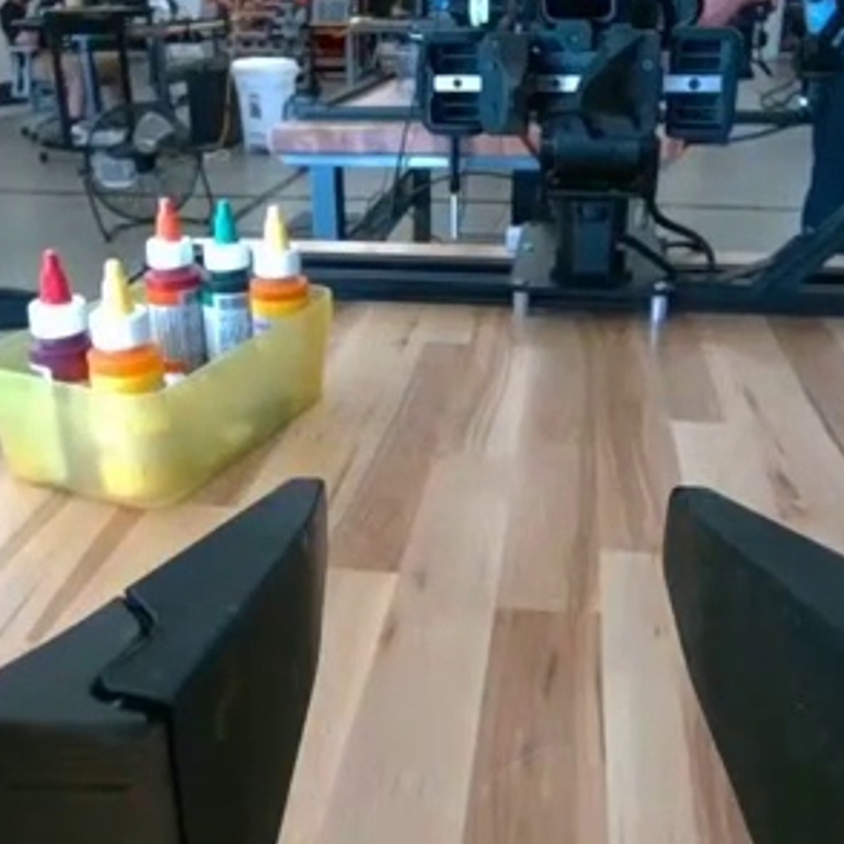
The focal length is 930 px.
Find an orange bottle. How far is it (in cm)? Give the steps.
Position in the image: (279, 285)
Edges: (279, 213), (279, 320)
Size in the image = 320 - 213 = 107 px
Physical size ≈ 6.3 cm
Distance = focal length × physical size / size in the image = 930 × 6.3 / 107 = 54.8 cm
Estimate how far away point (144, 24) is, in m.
4.700
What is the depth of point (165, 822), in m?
0.056
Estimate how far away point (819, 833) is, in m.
0.074
